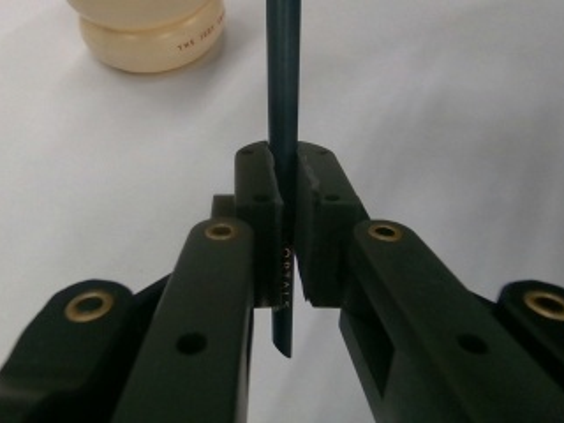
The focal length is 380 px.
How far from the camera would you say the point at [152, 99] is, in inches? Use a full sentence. From where the picture was taken, the point at [152, 99] is about 9.8 in away.
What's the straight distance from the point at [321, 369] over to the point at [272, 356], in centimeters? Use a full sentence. The straight-line distance between the point at [321, 369] and the point at [272, 356] is 2.1 cm.
